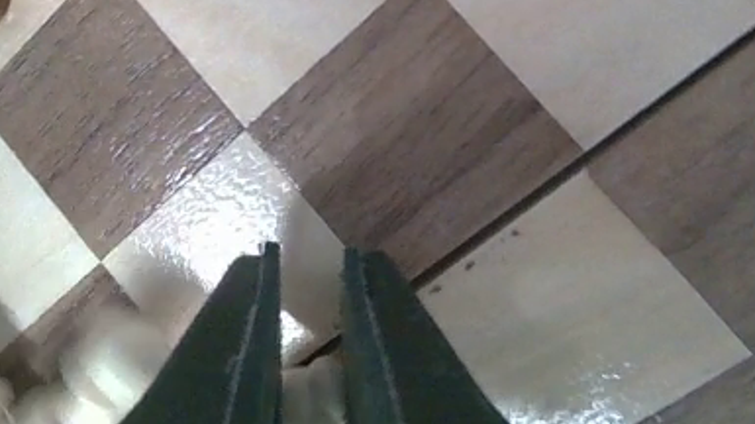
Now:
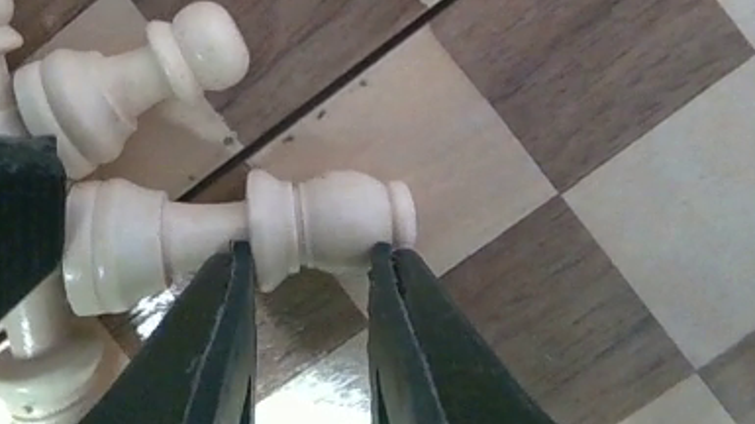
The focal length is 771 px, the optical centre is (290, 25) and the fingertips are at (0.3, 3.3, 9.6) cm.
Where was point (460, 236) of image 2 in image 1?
[635, 396]
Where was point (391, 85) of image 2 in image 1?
[546, 234]
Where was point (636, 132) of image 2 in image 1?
out of view
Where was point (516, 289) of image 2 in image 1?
out of view
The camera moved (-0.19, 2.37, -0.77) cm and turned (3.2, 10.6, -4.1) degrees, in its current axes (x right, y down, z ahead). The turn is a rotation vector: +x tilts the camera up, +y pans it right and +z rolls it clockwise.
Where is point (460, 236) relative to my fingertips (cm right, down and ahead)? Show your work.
Same point in image 1: (635, 396)
Lens distortion: small
With the camera's turn undone = (635, 396) rotated by (-3.2, -10.6, 4.1) degrees = (455, 445)
Shift in y = 445 − 236 = 209 px
Pixels from centre = 445 − 25 = 420 px
Depth = (focal length × move down − pixels from centre × move ahead) / shift = (771 × 2.37 − 420 × (-0.77)) / 209 = (1827.27 − (-323.4)) / 209 = 2150.67 / 209 = 10.3 cm
Right of the camera = (x − centre x) × depth / focal length = (460 − 290) × 10.3 / 771 = 2.3 cm
Down from the camera = (y − centre y) × depth / focal length = (236 − 25) × 10.3 / 771 = 2.8 cm
From the fingertips = (right, down, depth) − fingertips = (2.3, 2.8, 10.3) − (0.3, 3.3, 9.6) = (2.0, -0.5, 0.7) cm
Is that point where the fingertips would close? maybe
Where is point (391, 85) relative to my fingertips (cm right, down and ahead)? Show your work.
Same point in image 1: (546, 234)
Lens distortion: small
With the camera's turn undone = (546, 234) rotated by (-3.2, -10.6, 4.1) degrees = (382, 284)
Shift in y = 284 − 85 = 199 px
Pixels from centre = 284 − 25 = 259 px
Depth = (focal length × move down − pixels from centre × move ahead) / shift = (771 × 2.37 − 259 × (-0.77)) / 199 = (1827.27 − (-199.43)) / 199 = 2026.7 / 199 = 10.2 cm
Right of the camera = (x − centre x) × depth / focal length = (391 − 290) × 10.2 / 771 = 1.3 cm
Down from the camera = (y − centre y) × depth / focal length = (85 − 25) × 10.2 / 771 = 0.8 cm
From the fingertips = (right, down, depth) − fingertips = (1.3, 0.8, 10.2) − (0.3, 3.3, 9.6) = (1.0, -2.5, 0.6) cm
Is that point where the fingertips would close? no
